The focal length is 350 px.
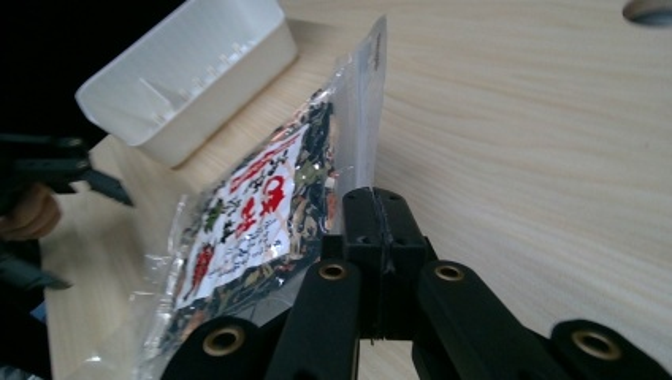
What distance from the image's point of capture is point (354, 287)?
66 mm

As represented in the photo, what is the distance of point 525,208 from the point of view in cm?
19.9

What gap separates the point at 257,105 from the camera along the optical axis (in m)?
0.394

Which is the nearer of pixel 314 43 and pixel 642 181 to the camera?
pixel 642 181

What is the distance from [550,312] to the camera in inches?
6.52

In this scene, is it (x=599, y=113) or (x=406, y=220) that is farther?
(x=599, y=113)

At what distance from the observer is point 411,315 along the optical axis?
0.078 m

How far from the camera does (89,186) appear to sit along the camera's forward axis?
0.272m

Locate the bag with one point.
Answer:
(262, 214)

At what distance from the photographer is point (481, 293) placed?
6.4cm

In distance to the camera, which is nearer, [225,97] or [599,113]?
[599,113]

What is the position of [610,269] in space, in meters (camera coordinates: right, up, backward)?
(0.133, -0.039, -0.165)

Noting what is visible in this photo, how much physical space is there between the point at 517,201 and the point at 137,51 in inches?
18.09

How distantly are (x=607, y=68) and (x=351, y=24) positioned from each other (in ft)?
0.886

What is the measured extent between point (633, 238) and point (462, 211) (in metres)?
0.083

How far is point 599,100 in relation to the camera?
21.7cm

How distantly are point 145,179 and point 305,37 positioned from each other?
265mm

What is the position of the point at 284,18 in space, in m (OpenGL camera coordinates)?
(-0.057, 0.191, -0.383)
